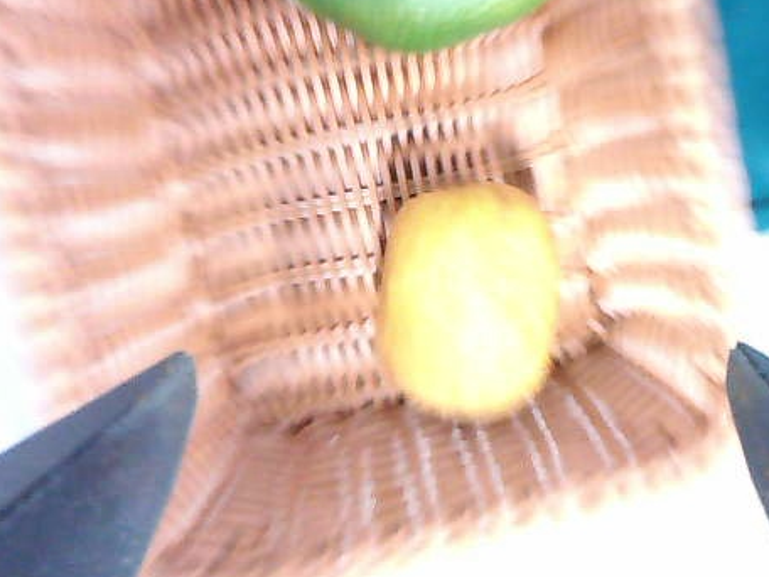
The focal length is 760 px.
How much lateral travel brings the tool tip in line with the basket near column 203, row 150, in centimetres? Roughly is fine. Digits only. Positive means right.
-9

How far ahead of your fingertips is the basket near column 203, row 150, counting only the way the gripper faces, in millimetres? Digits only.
139

